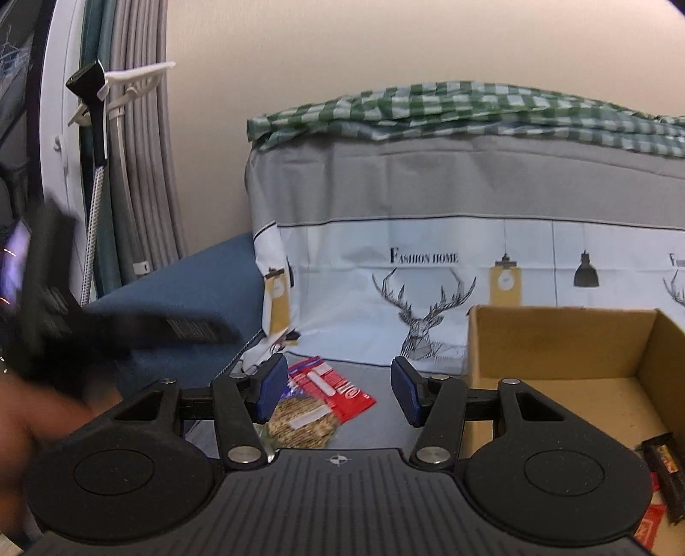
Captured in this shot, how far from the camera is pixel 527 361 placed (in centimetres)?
34.1

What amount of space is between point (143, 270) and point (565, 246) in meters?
0.937

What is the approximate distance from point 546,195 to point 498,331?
33.0 cm

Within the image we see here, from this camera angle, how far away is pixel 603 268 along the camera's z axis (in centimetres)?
44.5

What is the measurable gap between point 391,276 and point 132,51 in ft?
3.250

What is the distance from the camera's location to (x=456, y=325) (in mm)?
528

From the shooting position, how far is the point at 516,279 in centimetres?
50.5

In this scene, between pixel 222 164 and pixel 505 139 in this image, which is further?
pixel 222 164

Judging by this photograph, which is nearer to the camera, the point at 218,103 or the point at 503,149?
the point at 503,149

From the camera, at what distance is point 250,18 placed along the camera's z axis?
66.6cm

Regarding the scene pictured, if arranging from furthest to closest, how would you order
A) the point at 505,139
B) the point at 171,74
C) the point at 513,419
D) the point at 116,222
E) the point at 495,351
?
1. the point at 171,74
2. the point at 116,222
3. the point at 505,139
4. the point at 495,351
5. the point at 513,419

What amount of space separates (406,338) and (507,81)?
2.194 ft

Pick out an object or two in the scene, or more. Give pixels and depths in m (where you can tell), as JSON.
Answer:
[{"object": "red snack packet", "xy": [343, 391], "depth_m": 0.403}, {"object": "red wrapper", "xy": [649, 524]}, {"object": "dark snack bar", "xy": [662, 466]}, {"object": "open cardboard box", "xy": [557, 342], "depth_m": 0.318}, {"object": "blue cushion", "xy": [193, 295], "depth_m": 0.409}, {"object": "deer-print cover", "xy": [428, 278], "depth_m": 0.558}]

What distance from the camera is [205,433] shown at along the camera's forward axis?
1.101ft

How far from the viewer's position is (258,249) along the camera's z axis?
557 mm

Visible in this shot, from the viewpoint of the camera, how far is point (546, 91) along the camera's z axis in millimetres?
553

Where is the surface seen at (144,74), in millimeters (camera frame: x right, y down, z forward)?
(-420, -456, 474)

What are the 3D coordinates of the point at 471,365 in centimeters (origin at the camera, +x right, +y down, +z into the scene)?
(10.8, 6.4, 24.0)
